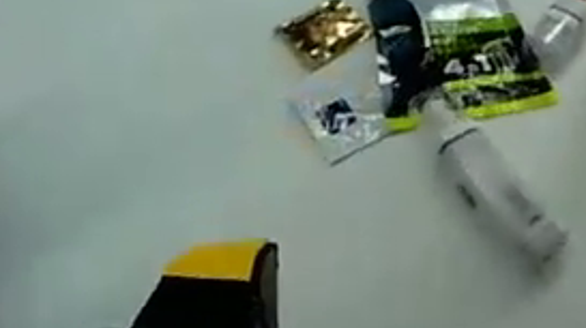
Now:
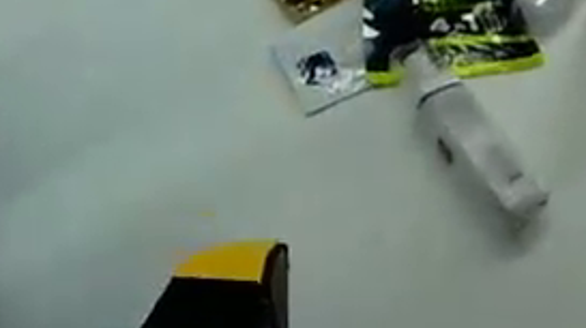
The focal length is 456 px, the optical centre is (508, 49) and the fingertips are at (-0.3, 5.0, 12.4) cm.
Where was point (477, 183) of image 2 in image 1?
[499, 226]
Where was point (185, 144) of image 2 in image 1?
[210, 196]
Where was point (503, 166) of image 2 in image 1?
[523, 207]
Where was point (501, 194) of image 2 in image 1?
[522, 235]
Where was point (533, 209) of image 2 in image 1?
[553, 248]
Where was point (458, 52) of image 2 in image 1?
[472, 93]
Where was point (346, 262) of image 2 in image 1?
[369, 300]
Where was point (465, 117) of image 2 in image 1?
[483, 159]
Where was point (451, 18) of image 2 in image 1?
[464, 59]
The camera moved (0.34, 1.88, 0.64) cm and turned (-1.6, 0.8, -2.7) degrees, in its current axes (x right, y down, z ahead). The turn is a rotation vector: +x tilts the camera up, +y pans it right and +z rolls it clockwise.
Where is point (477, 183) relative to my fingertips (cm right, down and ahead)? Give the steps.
Match in image 1: (499, 226)
Lens distortion: too large to triangulate
Depth by eye ≈ 22.2 cm
Right of the camera ≈ -1.5 cm
Down from the camera ≈ 6.7 cm
From the fingertips = (right, down, depth) − fingertips = (-1.5, 6.7, 22.2) − (-0.3, 5.0, 12.4) = (-1.2, 1.7, 9.8) cm
If I closed now, would that point be between the fingertips? no
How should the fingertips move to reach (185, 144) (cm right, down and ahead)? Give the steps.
Match in image 1: (210, 196)
Lens distortion: too large to triangulate
Depth by eye ≈ 21.8 cm
Right of the camera ≈ -19.3 cm
Down from the camera ≈ 5.7 cm
From the fingertips = (right, down, depth) − fingertips = (-19.3, 5.7, 21.8) − (-0.3, 5.0, 12.4) = (-19.0, 0.7, 9.4) cm
If I closed now, would that point be between the fingertips? no
